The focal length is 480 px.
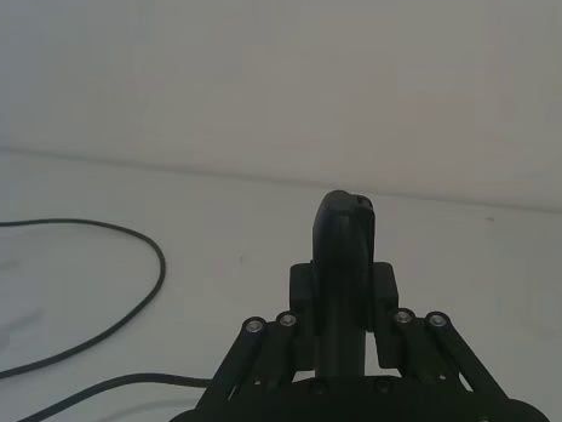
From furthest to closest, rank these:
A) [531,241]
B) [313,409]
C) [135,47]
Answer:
[135,47], [531,241], [313,409]

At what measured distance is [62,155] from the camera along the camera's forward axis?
70.0 centimetres

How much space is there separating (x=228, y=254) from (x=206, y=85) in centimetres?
22.7

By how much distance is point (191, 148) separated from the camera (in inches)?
25.65

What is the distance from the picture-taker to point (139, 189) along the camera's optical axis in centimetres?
60.9

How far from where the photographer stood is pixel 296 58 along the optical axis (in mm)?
548

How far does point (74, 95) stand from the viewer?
0.645 m

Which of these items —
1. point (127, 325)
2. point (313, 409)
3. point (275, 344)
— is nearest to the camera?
point (313, 409)

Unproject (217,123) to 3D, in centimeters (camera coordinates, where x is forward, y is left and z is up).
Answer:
(62.3, 8.2, 11.5)

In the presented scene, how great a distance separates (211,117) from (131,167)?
0.135m

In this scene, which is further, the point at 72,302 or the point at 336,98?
the point at 336,98

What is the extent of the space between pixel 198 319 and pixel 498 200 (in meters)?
0.402

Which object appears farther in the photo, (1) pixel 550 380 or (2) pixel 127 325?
(2) pixel 127 325

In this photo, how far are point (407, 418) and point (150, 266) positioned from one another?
413 mm

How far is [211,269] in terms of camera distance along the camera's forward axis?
1.572 feet

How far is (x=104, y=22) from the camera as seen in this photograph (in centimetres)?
57.7

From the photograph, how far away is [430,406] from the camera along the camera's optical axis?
10.7 cm

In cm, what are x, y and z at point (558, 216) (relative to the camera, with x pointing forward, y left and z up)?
(53.6, -32.9, -0.7)

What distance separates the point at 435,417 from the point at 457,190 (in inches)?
20.95

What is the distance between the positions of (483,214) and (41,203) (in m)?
0.527

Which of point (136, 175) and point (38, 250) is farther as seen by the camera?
point (136, 175)

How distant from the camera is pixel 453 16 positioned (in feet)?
1.580

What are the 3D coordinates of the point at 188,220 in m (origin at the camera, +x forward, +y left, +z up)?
(0.548, 0.103, -0.010)
